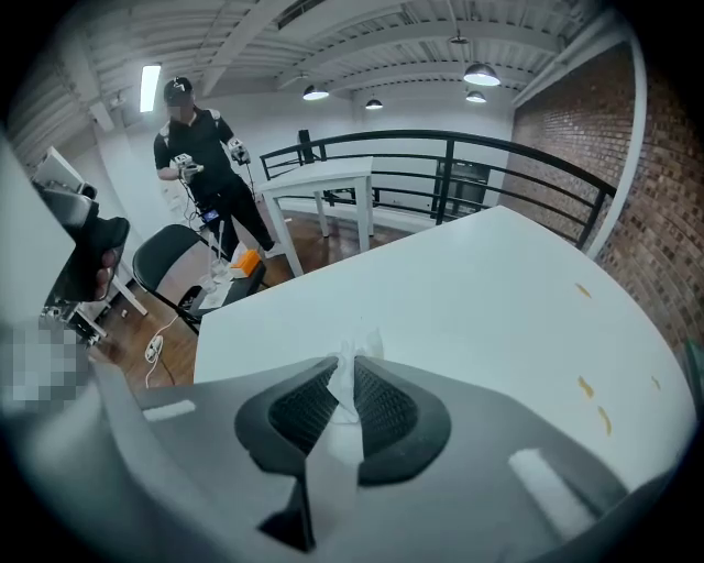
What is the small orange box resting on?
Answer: The seat of a black chair
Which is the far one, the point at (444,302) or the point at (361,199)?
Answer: The point at (361,199).
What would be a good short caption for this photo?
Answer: Gripper over a stained white table
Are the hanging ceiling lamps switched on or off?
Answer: Switched on
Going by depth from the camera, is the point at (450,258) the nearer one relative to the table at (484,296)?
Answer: No.
